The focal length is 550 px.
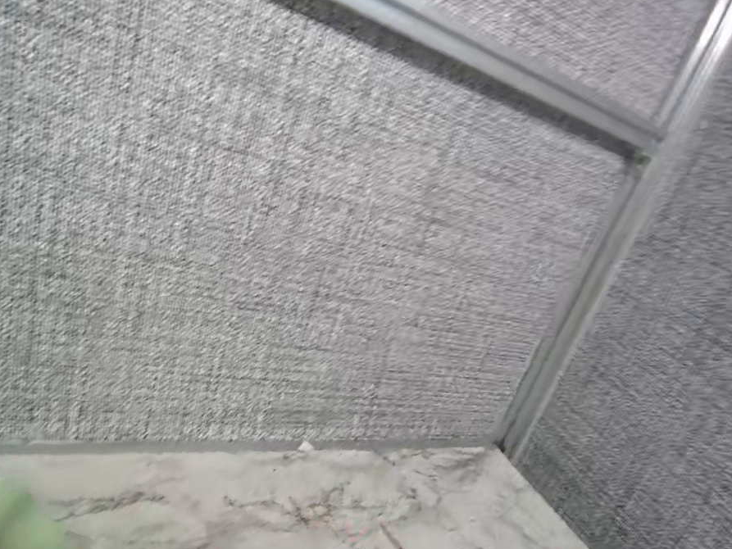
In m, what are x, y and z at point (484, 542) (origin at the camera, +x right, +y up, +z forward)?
(0.141, -0.303, 0.639)

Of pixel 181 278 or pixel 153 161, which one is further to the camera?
pixel 181 278

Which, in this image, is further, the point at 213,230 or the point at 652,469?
the point at 652,469

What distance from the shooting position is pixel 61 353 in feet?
1.75

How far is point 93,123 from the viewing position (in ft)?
1.57

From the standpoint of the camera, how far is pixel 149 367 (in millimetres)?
583

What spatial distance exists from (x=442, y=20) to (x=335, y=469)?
1.553ft

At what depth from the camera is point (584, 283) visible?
82.6 centimetres

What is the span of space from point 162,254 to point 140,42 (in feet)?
0.59

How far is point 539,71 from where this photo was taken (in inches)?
25.01

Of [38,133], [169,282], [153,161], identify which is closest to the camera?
[38,133]

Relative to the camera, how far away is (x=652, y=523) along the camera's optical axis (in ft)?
2.31

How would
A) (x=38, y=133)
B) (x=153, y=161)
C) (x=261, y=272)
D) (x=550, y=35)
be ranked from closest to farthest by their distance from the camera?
(x=38, y=133)
(x=153, y=161)
(x=261, y=272)
(x=550, y=35)

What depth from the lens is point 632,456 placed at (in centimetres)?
74.0

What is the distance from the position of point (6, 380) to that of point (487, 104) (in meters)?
0.58

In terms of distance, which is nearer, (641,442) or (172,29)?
(172,29)

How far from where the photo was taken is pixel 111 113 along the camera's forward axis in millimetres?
482

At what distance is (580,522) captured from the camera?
2.560 ft

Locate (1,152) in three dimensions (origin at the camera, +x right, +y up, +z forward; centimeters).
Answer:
(-30.4, 9.3, 45.2)

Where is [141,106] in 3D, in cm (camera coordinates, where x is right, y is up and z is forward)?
(-19.9, 13.5, 49.1)

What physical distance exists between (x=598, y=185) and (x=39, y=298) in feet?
2.27

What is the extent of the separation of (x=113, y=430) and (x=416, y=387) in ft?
1.33

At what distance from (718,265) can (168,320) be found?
655mm
